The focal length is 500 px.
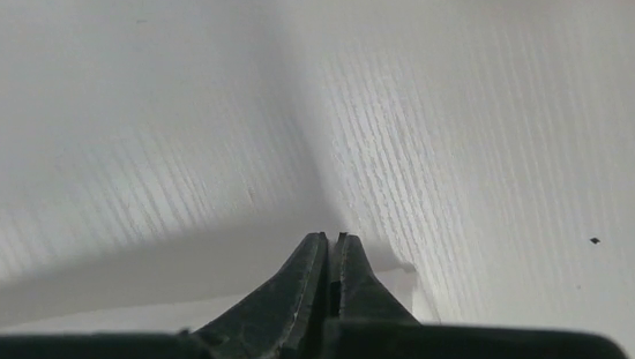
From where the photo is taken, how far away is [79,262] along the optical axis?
0.638 feet

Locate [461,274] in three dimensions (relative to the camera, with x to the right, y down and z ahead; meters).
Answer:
(0.059, 0.039, 0.200)

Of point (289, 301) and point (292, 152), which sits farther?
point (292, 152)

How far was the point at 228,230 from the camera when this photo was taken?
0.194 m

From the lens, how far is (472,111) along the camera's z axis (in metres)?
0.187

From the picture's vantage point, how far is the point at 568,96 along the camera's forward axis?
187 mm

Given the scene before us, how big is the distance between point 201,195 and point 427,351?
0.166 meters

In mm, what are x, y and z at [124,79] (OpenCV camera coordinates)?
(-69, -36, 181)

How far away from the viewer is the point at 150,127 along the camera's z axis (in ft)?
0.607

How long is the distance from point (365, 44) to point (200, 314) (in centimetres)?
12.4

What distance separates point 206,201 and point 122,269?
0.140 feet

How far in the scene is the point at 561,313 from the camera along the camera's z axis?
0.675ft

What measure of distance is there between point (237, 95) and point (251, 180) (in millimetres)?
32

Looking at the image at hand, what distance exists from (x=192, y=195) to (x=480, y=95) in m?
0.116

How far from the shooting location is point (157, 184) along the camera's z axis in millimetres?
189

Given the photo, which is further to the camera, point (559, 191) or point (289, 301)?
point (559, 191)

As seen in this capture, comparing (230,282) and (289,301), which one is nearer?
(289,301)

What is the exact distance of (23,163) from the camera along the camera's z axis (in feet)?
0.611

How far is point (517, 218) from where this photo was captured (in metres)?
0.196

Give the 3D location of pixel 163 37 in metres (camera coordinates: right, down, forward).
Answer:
(-0.054, -0.050, 0.179)

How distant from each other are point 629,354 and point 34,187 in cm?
25.7
